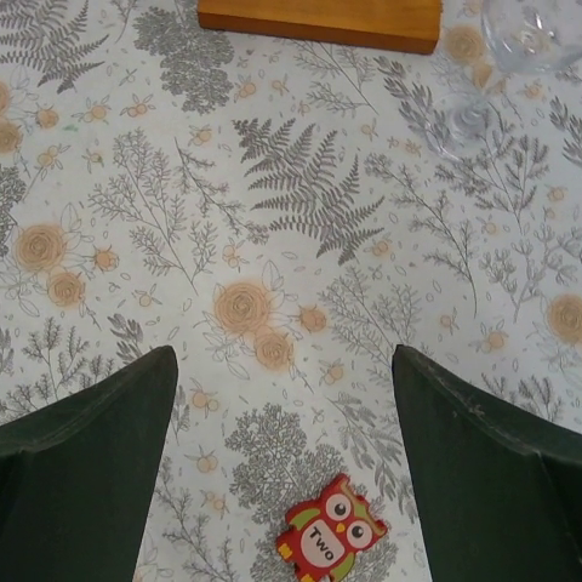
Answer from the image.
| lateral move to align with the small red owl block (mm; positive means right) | 33 |
